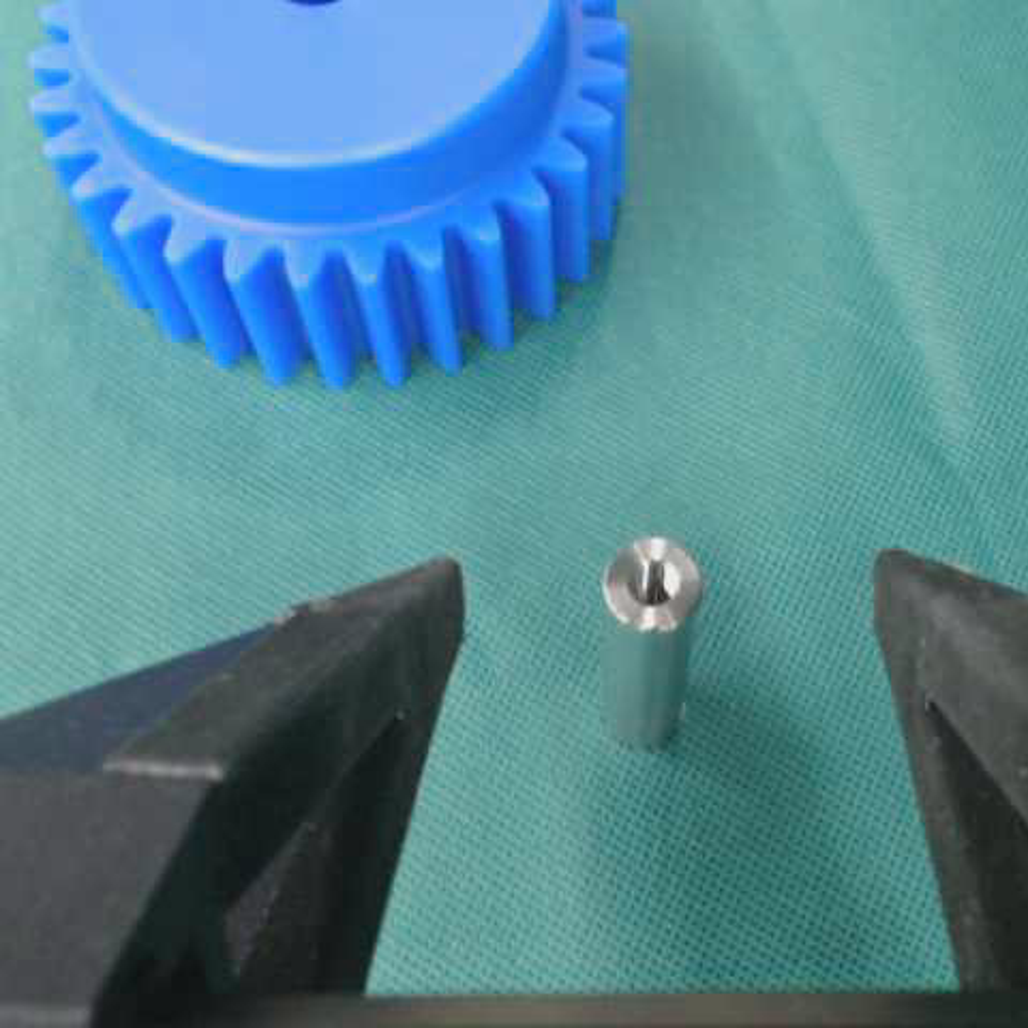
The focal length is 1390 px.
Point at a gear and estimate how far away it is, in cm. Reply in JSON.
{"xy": [343, 159], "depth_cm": 15.5}
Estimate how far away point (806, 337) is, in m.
0.191
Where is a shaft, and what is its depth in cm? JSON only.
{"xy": [645, 641], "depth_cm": 15.3}
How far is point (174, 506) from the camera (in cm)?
17.7
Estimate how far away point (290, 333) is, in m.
0.176
